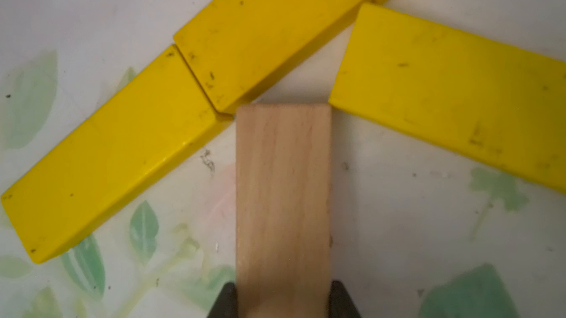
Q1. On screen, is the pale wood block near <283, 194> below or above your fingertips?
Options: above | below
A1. above

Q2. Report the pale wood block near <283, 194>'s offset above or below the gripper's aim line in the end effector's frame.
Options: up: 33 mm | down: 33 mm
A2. up: 33 mm

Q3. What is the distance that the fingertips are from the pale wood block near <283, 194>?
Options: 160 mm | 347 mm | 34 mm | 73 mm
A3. 34 mm

